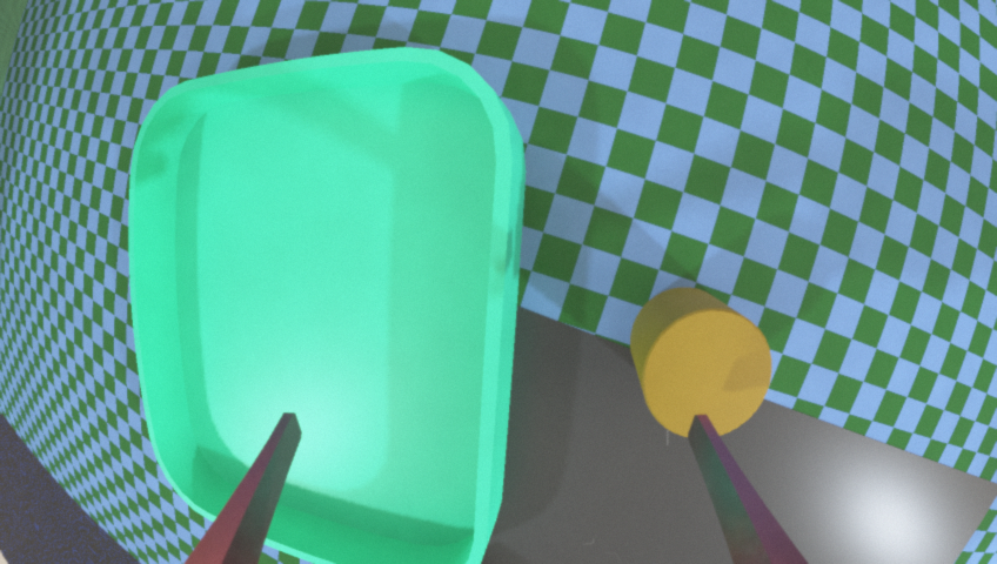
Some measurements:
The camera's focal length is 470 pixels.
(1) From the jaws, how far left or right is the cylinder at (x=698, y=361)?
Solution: Right: 5.6 cm.
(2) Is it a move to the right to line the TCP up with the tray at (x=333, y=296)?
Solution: No.
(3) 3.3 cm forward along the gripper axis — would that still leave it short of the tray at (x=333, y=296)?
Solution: Yes.
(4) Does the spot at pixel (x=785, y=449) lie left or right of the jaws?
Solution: Right.
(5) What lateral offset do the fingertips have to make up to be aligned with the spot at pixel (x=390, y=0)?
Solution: Left: 4.2 cm.
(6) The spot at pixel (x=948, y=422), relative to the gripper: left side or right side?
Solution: Right.
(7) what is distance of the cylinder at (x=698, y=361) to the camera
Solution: About 11.9 cm.
